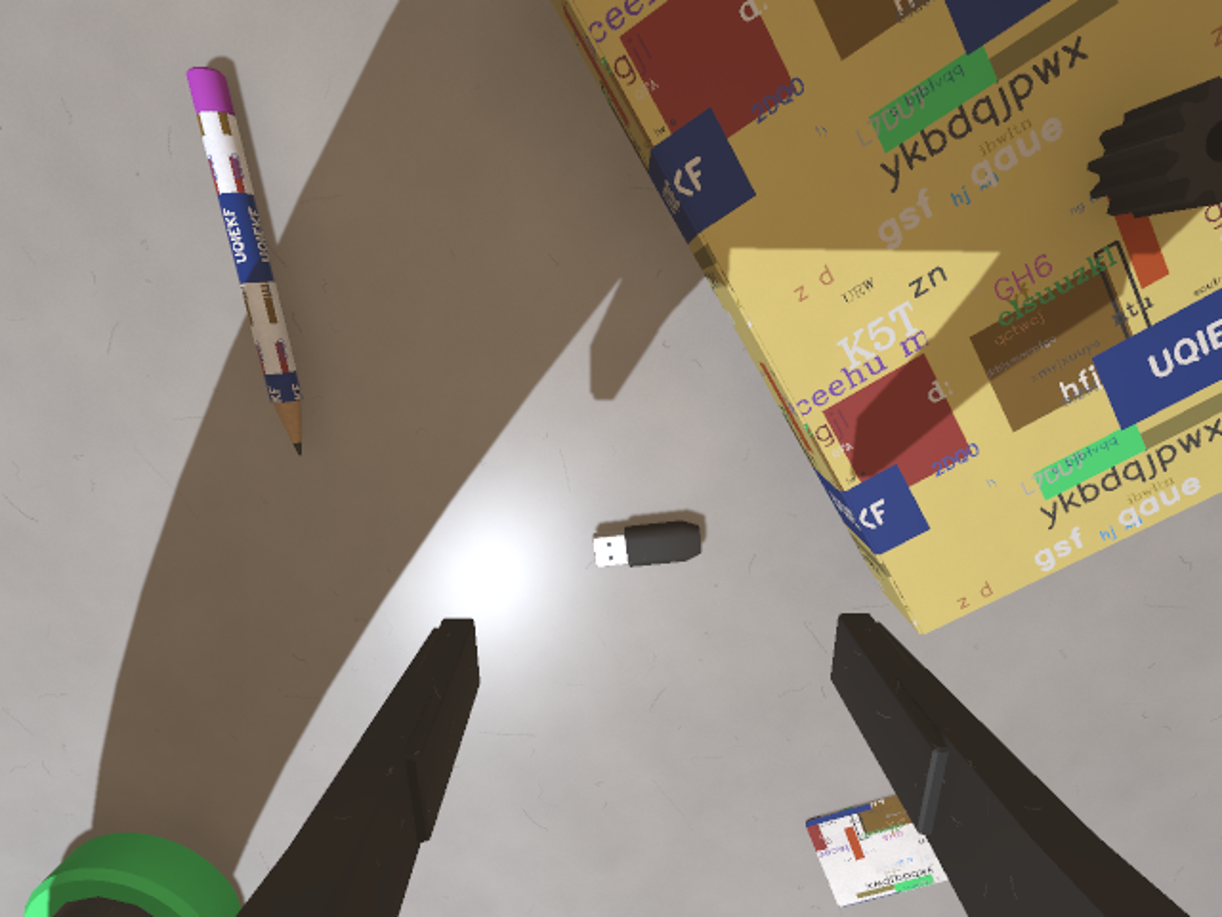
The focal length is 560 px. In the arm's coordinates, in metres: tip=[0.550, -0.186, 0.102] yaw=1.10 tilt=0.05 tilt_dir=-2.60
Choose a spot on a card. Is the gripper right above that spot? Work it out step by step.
Card: at (873, 851)
Going straight down, the gripper lands at: (646, 510)
Gap right in the image: about 0.102 m
Gap up in the image: about -0.161 m
Image right, in the arm's axes = (cos(yaw), sin(yaw)) = (cos(1.10), sin(1.10)) = (0.454, 0.891)
Image up, in the arm's axes = (-sin(yaw), cos(yaw)) = (-0.891, 0.454)
Move = gap right * image right + gap up * image up = 0.102 * (0.454, 0.891) + (-0.161) * (-0.891, 0.454) = (0.190, 0.018) m
Goal = tip + move = (0.550, -0.186) + (0.190, 0.018) = (0.740, -0.168) m
Length of the move = sqrt(0.190^2 + 0.018^2) = 0.191 m
Lined up (within 0.02 m)? 0.191 >= 0.02, so no
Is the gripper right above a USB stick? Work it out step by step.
USB stick: at (648, 545)
Going straight down, the gripper lands at: (646, 510)
Gap right in the image: about 0.001 m
Gap up in the image: about -0.011 m
Image right, in the arm's axes = (cos(yaw), sin(yaw)) = (cos(1.10), sin(1.10)) = (0.454, 0.891)
Image up, in the arm's axes = (-sin(yaw), cos(yaw)) = (-0.891, 0.454)
Move = gap right * image right + gap up * image up = 0.001 * (0.454, 0.891) + (-0.011) * (-0.891, 0.454) = (0.010, -0.004) m
Goal = tip + move = (0.550, -0.186) + (0.010, -0.004) = (0.560, -0.190) m
Length of the move = sqrt(0.010^2 + (-0.004)^2) = 0.011 m
Lined up (within 0.02 m)? 0.011 < 0.02, so yes
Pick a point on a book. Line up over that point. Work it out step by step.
Book: at (942, 260)
Going straight down, the gripper lands at: (646, 510)
Gap right in the image: about 0.080 m
Gap up in the image: about 0.085 m
Image right, in the arm's axes = (cos(yaw), sin(yaw)) = (cos(1.10), sin(1.10)) = (0.454, 0.891)
Image up, in the arm's axes = (-sin(yaw), cos(yaw)) = (-0.891, 0.454)
Move = gap right * image right + gap up * image up = 0.080 * (0.454, 0.891) + 0.085 * (-0.891, 0.454) = (-0.039, 0.110) m
Goal = tip + move = (0.550, -0.186) + (-0.039, 0.110) = (0.511, -0.076) m
Length of the move = sqrt((-0.039)^2 + 0.110^2) = 0.117 m
Already lined up (within 0.02 m)? 0.117 >= 0.02, so no
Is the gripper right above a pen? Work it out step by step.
Pen: at (247, 243)
Going straight down, the gripper lands at: (646, 510)
Gap right in the image: about -0.129 m
Gap up in the image: about 0.093 m
Image right, in the arm's axes = (cos(yaw), sin(yaw)) = (cos(1.10), sin(1.10)) = (0.454, 0.891)
Image up, in the arm's axes = (-sin(yaw), cos(yaw)) = (-0.891, 0.454)
Move = gap right * image right + gap up * image up = -0.129 * (0.454, 0.891) + 0.093 * (-0.891, 0.454) = (-0.141, -0.073) m
Goal = tip + move = (0.550, -0.186) + (-0.141, -0.073) = (0.409, -0.259) m
Length of the move = sqrt((-0.141)^2 + (-0.073)^2) = 0.159 m
Lined up (within 0.02 m)? 0.159 >= 0.02, so no
